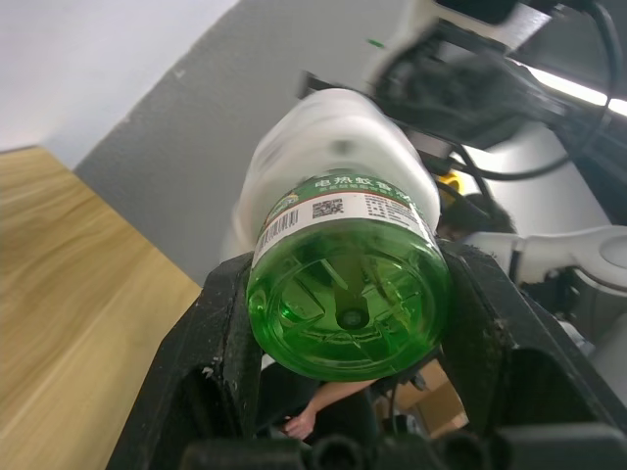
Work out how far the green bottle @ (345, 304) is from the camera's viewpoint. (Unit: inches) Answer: Around 3 inches.
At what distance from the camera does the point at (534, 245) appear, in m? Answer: Somewhere near 0.28 meters.
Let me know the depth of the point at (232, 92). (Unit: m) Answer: I'd estimate 0.62 meters.
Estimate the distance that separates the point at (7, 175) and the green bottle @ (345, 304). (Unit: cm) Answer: Close to 44 centimeters.
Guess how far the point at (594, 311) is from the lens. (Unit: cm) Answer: Estimated at 25 centimeters.
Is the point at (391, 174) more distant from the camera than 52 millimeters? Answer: yes
